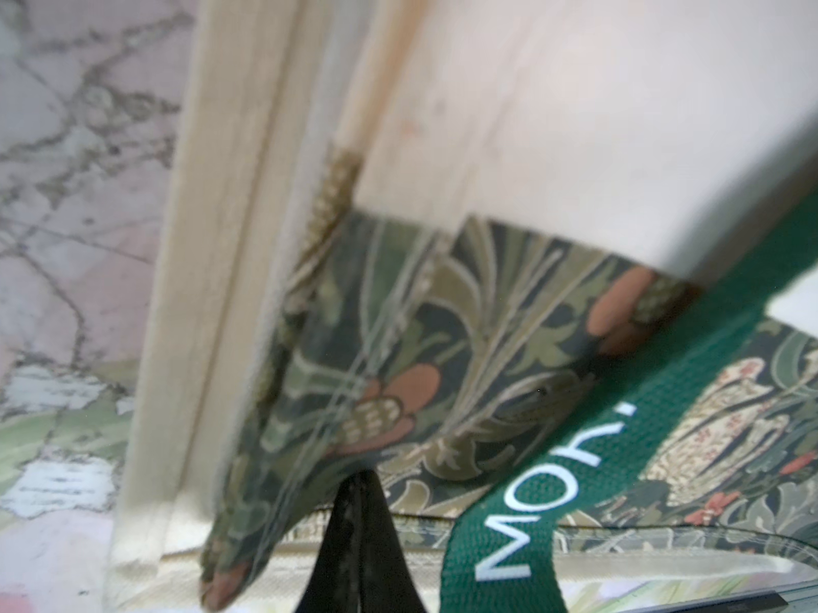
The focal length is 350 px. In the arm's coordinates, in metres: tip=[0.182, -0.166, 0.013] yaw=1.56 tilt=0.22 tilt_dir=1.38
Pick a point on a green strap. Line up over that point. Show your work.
Green strap: at (497, 575)
Where the gripper would land: (356, 476)
Gap right in the picture ≈ 0.037 m
Gap up in the picture ≈ -0.026 m
Picture right, in the arm's axes = (cos(yaw), sin(yaw)) = (cos(1.56), sin(1.56)) = (0.011, 1.000)
Picture up, in the arm's axes = (-sin(yaw), cos(yaw)) = (-1.000, 0.011)
Move = gap right · picture right + gap up · picture up = 0.037 · (0.011, 1.000) + (-0.026) · (-1.000, 0.011) = (0.026, 0.037) m
Target = tip + move = (0.182, -0.166) + (0.026, 0.037) = (0.208, -0.129) m
Length of the move = √(0.026² + 0.037²) = 0.045 m
Lined up to begin with (within 0.02 m)? 0.045 ≥ 0.02, so no
